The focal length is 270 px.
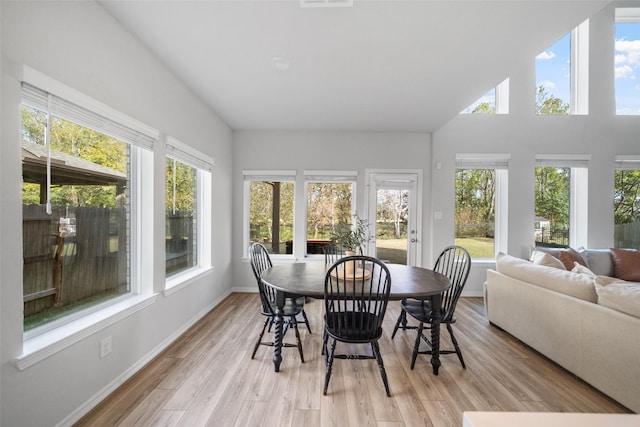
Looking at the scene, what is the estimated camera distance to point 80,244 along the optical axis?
186 centimetres

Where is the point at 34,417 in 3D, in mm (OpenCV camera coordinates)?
(-1496, 1069, 1390)

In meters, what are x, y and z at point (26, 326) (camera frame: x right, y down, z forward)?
(-1.67, 0.64, 1.51)

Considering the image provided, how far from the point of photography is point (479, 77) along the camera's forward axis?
2.60m

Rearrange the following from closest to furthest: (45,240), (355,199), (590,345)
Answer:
(45,240) < (590,345) < (355,199)

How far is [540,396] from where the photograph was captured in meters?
1.94

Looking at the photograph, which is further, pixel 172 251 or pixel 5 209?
pixel 172 251

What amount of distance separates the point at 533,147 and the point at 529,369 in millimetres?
3653

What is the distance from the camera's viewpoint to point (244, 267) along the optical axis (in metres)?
4.45

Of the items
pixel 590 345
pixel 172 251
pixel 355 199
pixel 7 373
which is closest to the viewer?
pixel 7 373

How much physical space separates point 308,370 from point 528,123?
5017 mm

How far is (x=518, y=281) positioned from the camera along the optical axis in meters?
2.76

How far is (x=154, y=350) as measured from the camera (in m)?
2.37

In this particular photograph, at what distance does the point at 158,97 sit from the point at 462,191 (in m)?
4.44

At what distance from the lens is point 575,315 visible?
2.12 metres

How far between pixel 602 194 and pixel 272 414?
5811mm

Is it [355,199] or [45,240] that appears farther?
[355,199]

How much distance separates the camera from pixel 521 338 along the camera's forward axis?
2678mm

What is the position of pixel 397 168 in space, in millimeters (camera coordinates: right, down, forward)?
(1301, -756, 4453)

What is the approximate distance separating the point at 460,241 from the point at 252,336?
3637 mm

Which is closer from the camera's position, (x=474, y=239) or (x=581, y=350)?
(x=581, y=350)

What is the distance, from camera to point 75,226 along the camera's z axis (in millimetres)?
1823

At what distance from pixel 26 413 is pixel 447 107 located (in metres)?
4.37
